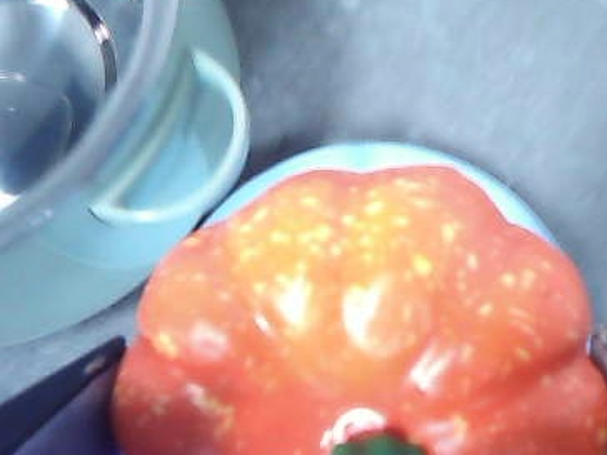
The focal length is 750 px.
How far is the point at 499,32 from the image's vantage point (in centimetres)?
40.9

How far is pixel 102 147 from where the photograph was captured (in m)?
0.27

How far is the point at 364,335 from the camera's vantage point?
0.10m

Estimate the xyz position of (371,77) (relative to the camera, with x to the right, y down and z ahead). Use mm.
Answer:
(37, -83, 410)

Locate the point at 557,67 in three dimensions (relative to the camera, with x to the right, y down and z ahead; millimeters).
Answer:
(139, -88, 401)

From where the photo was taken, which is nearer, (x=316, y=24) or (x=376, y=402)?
(x=376, y=402)

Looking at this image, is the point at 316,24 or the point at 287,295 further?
the point at 316,24

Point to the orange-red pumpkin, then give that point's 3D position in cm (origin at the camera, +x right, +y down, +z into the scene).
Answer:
(366, 347), at (0.9, 1.6, 10.2)

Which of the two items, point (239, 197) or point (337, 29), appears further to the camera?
point (337, 29)

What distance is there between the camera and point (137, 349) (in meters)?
0.12

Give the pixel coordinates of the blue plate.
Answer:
[509, 197]

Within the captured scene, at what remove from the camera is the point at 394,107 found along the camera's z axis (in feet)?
1.33

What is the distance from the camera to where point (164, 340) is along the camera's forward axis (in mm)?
111

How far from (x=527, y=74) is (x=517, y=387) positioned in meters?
0.33

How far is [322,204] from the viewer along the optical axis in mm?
115

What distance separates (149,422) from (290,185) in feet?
0.13

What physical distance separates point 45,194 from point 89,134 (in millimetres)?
25

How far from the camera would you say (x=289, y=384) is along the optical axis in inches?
4.18

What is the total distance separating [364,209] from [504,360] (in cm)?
3.0
